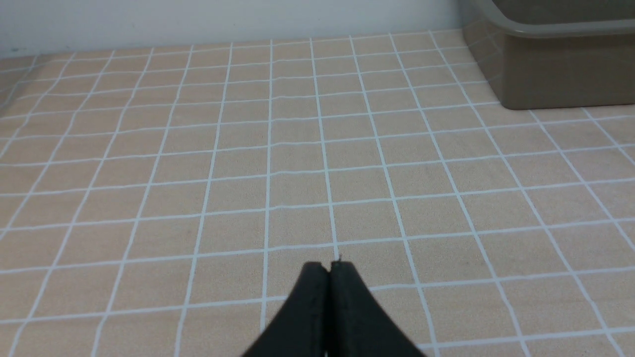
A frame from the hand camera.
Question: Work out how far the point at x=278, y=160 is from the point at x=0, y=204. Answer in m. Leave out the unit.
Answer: 0.215

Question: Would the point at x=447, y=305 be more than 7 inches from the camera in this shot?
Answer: Yes

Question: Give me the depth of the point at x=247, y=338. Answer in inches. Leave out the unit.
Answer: 10.1

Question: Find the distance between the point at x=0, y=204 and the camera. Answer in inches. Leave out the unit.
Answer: 13.6

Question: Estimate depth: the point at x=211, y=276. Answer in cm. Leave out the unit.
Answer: 28.9

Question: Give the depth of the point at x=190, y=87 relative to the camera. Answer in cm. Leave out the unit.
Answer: 47.4

